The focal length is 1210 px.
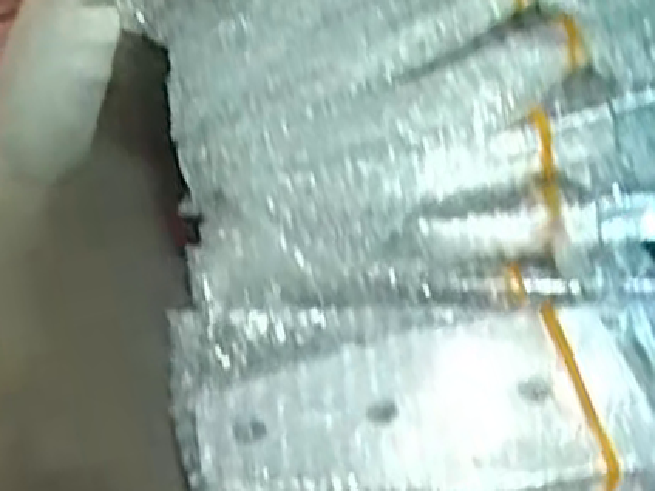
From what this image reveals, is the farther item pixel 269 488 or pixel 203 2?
pixel 203 2

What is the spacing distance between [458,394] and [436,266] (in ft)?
0.160

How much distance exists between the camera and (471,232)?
0.352 meters

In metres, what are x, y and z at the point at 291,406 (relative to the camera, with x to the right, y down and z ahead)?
(-0.009, 0.042, 0.320)

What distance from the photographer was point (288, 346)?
1.111ft

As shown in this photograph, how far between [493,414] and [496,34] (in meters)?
0.101

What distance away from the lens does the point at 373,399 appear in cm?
32.2

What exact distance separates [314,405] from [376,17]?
10.4 cm

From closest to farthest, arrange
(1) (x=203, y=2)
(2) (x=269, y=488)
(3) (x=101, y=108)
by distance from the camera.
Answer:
(2) (x=269, y=488) → (1) (x=203, y=2) → (3) (x=101, y=108)

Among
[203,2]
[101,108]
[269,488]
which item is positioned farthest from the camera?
[101,108]

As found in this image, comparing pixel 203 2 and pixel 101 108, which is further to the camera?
pixel 101 108

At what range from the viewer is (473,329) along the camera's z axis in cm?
34.6

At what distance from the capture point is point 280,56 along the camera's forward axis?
330 mm

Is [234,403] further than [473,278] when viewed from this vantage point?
No

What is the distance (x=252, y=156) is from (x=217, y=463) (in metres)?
0.087

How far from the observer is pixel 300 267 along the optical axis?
35.4 cm

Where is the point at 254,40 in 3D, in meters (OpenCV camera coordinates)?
(-0.020, -0.057, 0.332)

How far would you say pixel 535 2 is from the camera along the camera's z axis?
313 mm

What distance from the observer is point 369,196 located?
0.347 metres

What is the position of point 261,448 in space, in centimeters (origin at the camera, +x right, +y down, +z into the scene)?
(-1.6, 5.1, 30.8)

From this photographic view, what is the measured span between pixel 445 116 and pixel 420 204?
28mm

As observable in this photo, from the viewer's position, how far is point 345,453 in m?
0.307

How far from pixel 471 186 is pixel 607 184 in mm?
39
